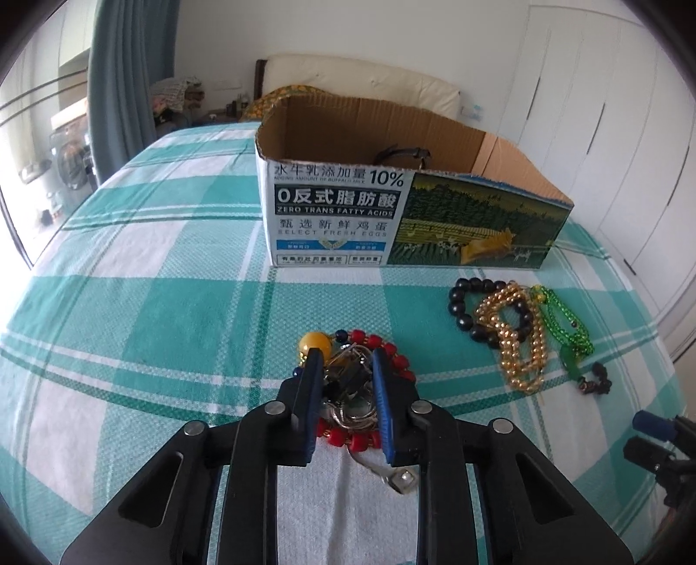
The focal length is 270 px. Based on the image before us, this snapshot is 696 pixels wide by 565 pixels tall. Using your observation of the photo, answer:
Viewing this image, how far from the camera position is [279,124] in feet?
0.83

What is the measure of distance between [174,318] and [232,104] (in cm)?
243.2

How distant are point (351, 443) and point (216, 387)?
0.07m

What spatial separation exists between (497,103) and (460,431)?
120.52 inches

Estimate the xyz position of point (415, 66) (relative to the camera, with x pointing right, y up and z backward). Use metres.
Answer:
(0.602, 1.910, -1.674)

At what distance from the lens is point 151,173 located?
286mm

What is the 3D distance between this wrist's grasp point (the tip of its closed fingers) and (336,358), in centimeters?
0.4

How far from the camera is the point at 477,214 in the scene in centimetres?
17.5

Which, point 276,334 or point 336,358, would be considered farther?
point 276,334

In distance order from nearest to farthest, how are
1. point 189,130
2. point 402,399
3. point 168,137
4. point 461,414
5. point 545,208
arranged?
point 402,399 < point 461,414 < point 545,208 < point 168,137 < point 189,130

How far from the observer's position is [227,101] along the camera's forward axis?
1738 millimetres

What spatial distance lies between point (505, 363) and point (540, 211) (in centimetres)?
13.2

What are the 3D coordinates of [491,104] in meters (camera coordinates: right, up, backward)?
(1.471, 1.842, -1.935)

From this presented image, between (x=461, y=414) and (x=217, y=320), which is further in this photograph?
(x=217, y=320)

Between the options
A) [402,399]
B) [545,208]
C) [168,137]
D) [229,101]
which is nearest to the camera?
[402,399]

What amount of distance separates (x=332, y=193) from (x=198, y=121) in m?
2.30

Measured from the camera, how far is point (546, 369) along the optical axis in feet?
0.51

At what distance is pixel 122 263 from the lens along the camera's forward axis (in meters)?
0.17

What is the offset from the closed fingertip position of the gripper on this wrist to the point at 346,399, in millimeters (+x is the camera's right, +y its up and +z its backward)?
(1, -18, 10)

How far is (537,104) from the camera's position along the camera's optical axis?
5.008 feet

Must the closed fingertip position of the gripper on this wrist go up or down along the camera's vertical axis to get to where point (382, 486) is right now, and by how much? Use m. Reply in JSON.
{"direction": "down", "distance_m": 0.059}

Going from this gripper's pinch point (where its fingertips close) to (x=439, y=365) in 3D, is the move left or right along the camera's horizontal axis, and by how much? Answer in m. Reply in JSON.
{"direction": "right", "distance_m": 0.057}

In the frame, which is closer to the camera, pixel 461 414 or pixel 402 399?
pixel 402 399

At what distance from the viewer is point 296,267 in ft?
0.63

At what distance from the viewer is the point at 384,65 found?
5.298 ft

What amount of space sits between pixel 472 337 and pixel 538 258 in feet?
0.47

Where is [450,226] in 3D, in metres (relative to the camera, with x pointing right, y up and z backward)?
(0.076, 0.045, -0.182)
